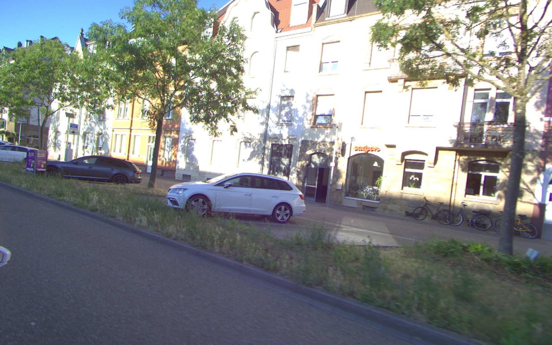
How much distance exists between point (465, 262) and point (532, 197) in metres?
10.2

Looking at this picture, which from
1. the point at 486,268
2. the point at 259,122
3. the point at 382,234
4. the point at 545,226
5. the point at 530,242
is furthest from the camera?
the point at 259,122

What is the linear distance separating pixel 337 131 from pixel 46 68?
61.3ft

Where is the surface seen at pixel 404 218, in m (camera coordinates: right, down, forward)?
(6.66, 1.91, 14.80)

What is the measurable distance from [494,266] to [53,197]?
450 inches

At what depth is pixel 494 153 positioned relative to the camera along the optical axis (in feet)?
44.2

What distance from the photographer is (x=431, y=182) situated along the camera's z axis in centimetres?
1457

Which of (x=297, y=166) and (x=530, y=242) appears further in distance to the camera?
(x=297, y=166)

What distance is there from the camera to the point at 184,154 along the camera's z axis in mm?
24803

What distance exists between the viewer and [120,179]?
47.6ft

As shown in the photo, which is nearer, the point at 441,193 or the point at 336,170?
the point at 441,193

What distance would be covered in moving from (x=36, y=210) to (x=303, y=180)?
14008 millimetres

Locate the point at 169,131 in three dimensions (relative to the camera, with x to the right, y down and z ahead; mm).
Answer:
(-9849, -4275, 25913)

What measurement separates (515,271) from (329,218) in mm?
6957

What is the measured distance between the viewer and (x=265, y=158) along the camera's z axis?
66.3 feet

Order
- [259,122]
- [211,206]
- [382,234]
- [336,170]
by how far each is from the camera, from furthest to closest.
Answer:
[259,122] → [336,170] → [382,234] → [211,206]

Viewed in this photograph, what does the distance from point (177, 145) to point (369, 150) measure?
16.8 metres

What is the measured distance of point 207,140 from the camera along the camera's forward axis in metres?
23.1

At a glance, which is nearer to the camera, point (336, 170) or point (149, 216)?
point (149, 216)

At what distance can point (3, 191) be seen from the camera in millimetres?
9343

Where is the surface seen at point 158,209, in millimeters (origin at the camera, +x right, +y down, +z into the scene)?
(-2942, 704, 7012)

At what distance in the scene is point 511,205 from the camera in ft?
20.7

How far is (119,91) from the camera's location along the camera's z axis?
13.5m
